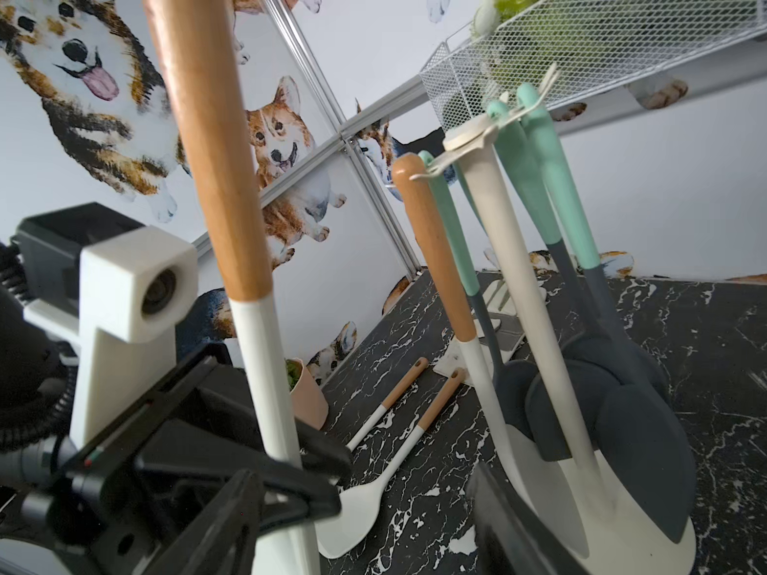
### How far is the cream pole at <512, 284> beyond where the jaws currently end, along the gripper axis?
Approximately 0.143 m

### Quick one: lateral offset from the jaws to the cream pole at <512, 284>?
0.097 m to the right

